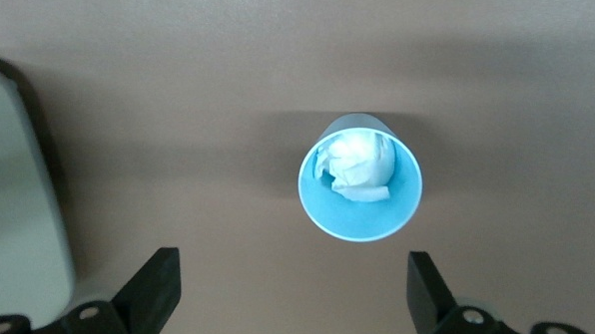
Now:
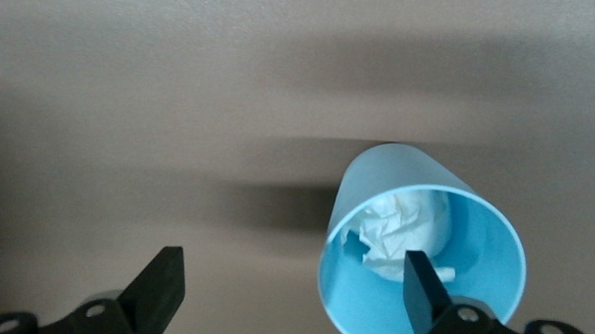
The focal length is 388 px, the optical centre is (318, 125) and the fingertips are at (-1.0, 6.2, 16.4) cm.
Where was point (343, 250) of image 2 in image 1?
[320, 181]
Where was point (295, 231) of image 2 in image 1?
[289, 180]
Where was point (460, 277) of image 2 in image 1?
[396, 197]
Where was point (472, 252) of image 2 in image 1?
[403, 180]
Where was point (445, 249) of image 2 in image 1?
[390, 180]
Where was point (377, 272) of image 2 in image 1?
[341, 193]
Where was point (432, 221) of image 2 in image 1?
[377, 160]
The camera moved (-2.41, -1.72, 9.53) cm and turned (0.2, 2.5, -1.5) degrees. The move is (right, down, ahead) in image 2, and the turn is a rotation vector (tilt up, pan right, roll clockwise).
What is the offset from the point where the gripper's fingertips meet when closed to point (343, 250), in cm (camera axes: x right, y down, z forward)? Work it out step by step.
Match in image 1: (320, 181)
Lens distortion: small
With the camera's turn undone = (320, 181) rotated by (-0.2, -2.5, 1.5) degrees = (302, 182)
Parallax in y = 182 - 250 = -68 px
Pixels from centre = 182 - 125 = 57 px
Depth = (focal length * move down - pixels from centre * move ahead) / parallax = (388 * (-1.72) - 57 * 9.53) / (-68) = (-667.36 - 543.21) / (-68) = -1210.57 / (-68) = 17.8 cm
Right of the camera = (x - centre x) * depth / focal length = (343 - 318) * 17.8 / 388 = 1.1 cm
Down from the camera = (y - centre y) * depth / focal length = (250 - 125) * 17.8 / 388 = 5.7 cm
Offset = (right, down, depth) - fingertips = (1.1, 5.7, 17.8) - (-1.0, 6.2, 16.4) = (2.1, -0.5, 1.4) cm
Is that point where the fingertips would close? maybe
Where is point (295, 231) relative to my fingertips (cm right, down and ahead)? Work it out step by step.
Match in image 1: (289, 180)
Lens distortion: small
With the camera's turn undone = (289, 180) rotated by (-0.2, -2.5, 1.5) degrees = (270, 181)
Parallax in y = 181 - 231 = -50 px
Pixels from centre = 181 - 125 = 56 px
Depth = (focal length * move down - pixels from centre * move ahead) / parallax = (388 * (-1.72) - 56 * 9.53) / (-50) = (-667.36 - 533.68) / (-50) = -1201.04 / (-50) = 24.0 cm
Right of the camera = (x - centre x) * depth / focal length = (295 - 318) * 24.0 / 388 = -1.4 cm
Down from the camera = (y - centre y) * depth / focal length = (231 - 125) * 24.0 / 388 = 6.6 cm
Offset = (right, down, depth) - fingertips = (-1.4, 6.6, 24.0) - (-1.0, 6.2, 16.4) = (-0.4, 0.4, 7.6) cm
Is that point where the fingertips would close? no
